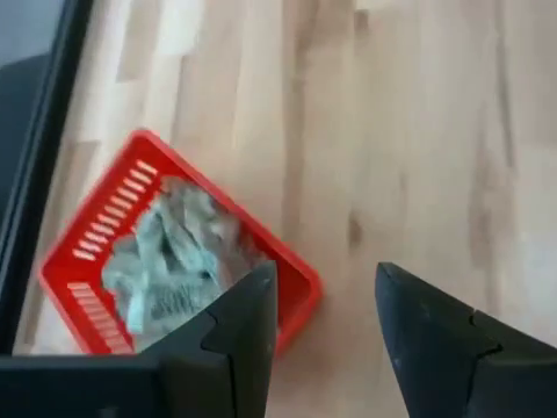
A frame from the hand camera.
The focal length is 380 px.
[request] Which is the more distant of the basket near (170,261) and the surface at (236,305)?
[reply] basket near (170,261)
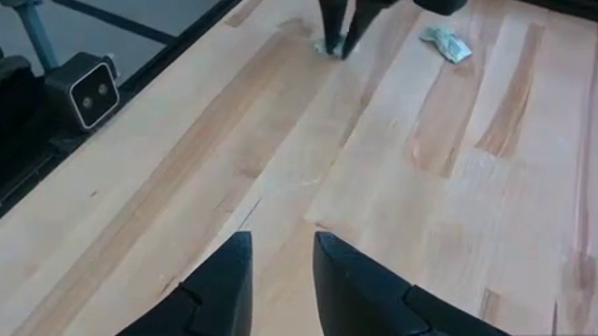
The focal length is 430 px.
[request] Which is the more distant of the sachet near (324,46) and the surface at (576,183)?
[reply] sachet near (324,46)
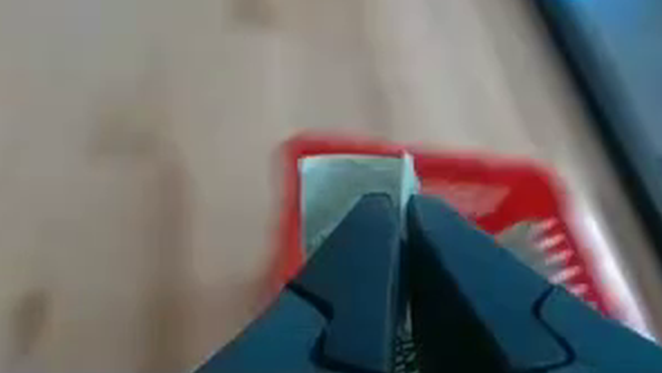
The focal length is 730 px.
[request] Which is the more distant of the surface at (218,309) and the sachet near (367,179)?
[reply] surface at (218,309)
